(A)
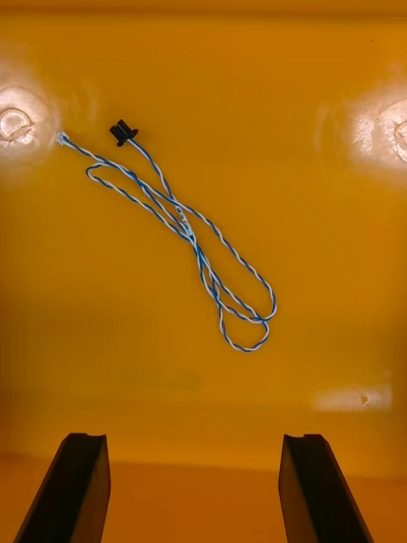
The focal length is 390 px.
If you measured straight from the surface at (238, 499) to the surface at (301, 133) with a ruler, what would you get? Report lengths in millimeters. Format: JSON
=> {"value_mm": 217}
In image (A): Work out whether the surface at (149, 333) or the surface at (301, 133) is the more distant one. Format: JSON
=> {"value": "surface at (149, 333)"}
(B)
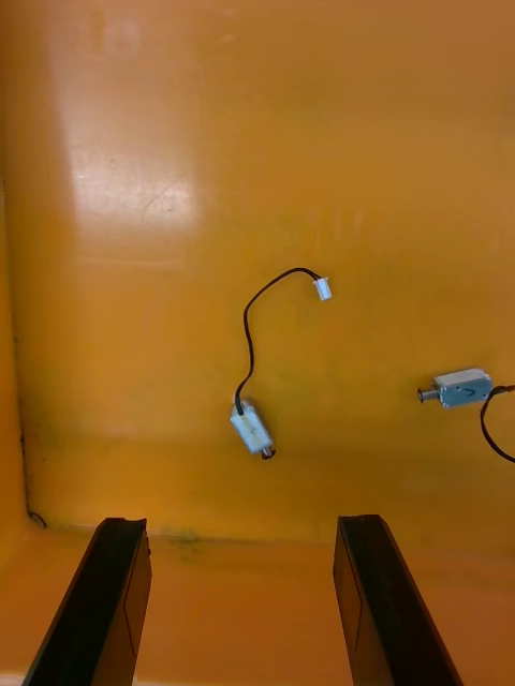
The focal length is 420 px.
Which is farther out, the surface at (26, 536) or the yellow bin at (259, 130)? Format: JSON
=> {"value": "surface at (26, 536)"}
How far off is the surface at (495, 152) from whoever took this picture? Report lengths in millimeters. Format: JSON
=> {"value_mm": 159}
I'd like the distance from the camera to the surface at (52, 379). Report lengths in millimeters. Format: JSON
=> {"value_mm": 185}
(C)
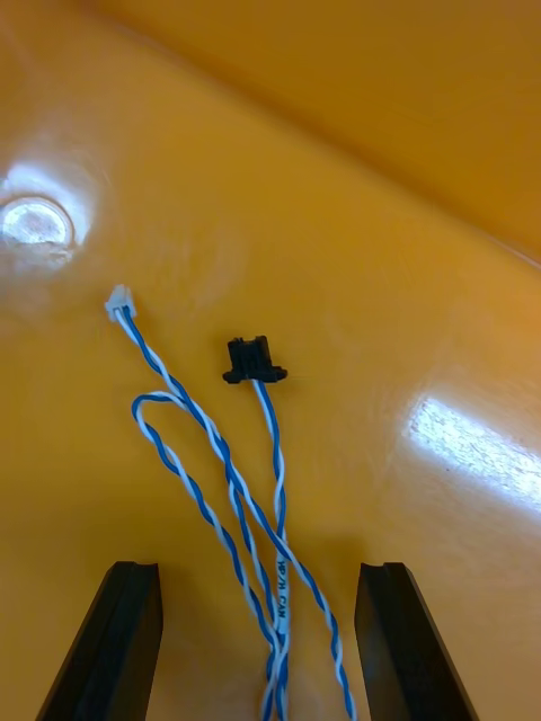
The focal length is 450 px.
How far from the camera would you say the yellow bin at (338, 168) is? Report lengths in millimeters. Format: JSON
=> {"value_mm": 110}
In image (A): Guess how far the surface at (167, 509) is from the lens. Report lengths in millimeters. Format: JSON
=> {"value_mm": 233}
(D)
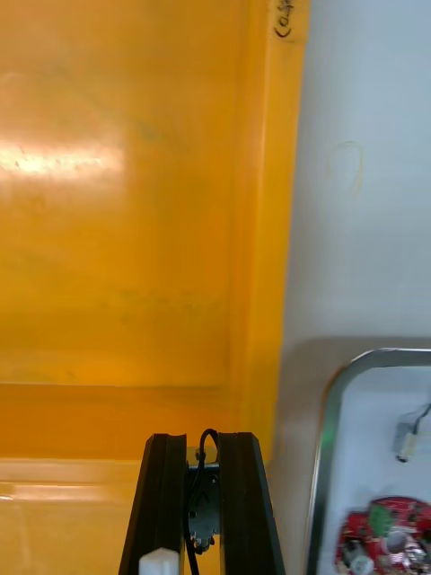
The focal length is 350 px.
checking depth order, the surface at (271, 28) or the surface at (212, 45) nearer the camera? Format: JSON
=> {"value": "surface at (271, 28)"}
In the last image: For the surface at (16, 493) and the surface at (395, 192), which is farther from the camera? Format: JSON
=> {"value": "surface at (395, 192)"}
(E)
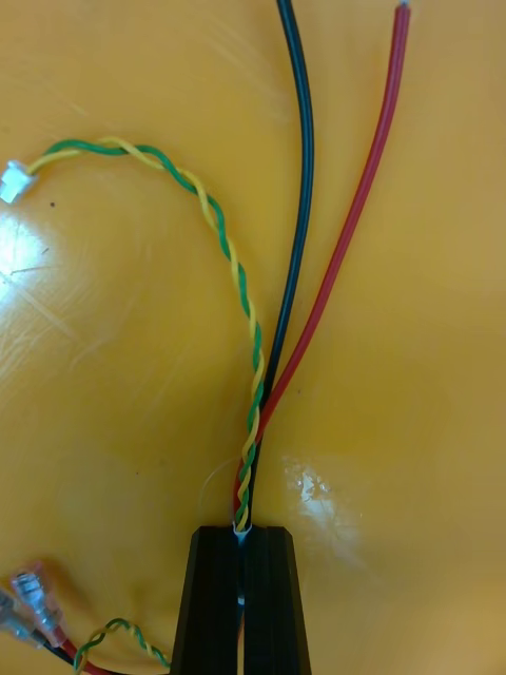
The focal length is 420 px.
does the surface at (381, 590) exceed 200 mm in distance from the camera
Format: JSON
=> {"value": false}
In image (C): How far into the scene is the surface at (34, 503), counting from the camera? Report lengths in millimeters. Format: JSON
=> {"value_mm": 104}
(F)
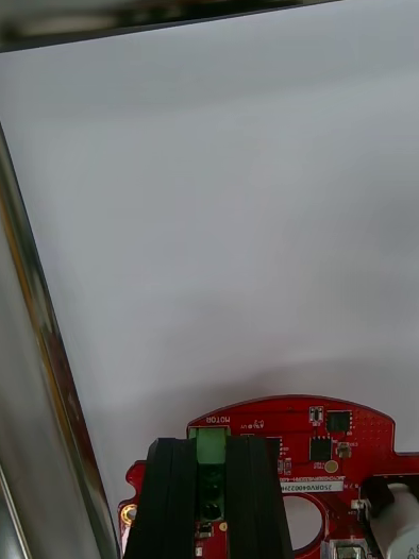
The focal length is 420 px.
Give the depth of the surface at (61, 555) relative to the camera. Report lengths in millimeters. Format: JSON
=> {"value_mm": 153}
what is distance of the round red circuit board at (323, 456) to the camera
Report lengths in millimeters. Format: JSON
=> {"value_mm": 125}
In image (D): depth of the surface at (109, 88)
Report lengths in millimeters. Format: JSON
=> {"value_mm": 202}
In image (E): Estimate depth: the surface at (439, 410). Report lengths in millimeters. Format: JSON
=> {"value_mm": 84}
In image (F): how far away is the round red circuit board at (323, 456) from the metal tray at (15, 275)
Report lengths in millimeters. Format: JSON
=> {"value_mm": 104}
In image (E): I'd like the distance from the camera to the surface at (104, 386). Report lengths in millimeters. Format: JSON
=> {"value_mm": 82}
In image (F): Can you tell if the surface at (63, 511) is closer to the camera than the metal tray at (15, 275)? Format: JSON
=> {"value": false}
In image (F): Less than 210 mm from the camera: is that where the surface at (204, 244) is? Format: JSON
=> {"value": true}
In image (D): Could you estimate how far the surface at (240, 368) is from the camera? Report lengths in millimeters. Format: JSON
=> {"value_mm": 191}
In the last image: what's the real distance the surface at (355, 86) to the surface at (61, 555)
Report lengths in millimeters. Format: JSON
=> {"value_mm": 184}
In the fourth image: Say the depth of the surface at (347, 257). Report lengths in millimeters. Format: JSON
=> {"value_mm": 229}
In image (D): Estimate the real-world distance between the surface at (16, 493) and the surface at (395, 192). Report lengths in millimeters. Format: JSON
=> {"value_mm": 281}
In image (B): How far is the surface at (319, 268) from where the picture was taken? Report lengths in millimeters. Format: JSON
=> {"value_mm": 171}
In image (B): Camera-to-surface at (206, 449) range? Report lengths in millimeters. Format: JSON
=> {"value_mm": 194}
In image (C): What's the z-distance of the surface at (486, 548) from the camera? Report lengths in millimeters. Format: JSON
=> {"value_mm": 111}
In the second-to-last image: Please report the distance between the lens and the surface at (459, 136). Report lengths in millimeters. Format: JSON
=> {"value_mm": 64}
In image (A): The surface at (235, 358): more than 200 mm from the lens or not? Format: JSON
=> {"value": true}
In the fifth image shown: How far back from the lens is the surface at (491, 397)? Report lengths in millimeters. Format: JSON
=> {"value_mm": 82}
